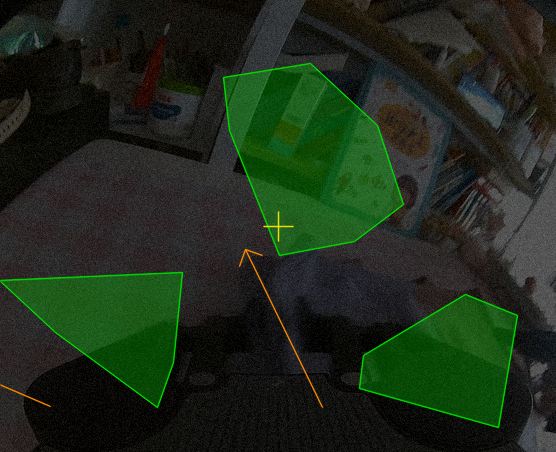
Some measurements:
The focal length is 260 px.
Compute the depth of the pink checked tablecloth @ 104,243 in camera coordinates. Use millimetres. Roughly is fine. Approximately 171 mm.
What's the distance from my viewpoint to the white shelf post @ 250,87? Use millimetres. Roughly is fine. Approximately 318 mm.
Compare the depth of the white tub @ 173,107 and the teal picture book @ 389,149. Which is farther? The teal picture book.
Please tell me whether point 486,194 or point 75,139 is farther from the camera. Point 486,194.
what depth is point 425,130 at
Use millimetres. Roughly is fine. Approximately 430 mm.
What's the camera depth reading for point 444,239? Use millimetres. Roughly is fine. Approximately 569 mm.
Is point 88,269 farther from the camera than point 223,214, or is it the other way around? Point 223,214.
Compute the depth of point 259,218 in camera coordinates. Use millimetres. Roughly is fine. Approximately 304 mm.
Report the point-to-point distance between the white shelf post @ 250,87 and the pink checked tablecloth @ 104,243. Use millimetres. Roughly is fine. Approximately 280 mm.
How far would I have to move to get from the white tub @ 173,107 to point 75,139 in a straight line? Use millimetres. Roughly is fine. Approximately 173 mm.
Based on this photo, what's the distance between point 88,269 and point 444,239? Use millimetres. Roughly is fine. Approximately 701 mm.
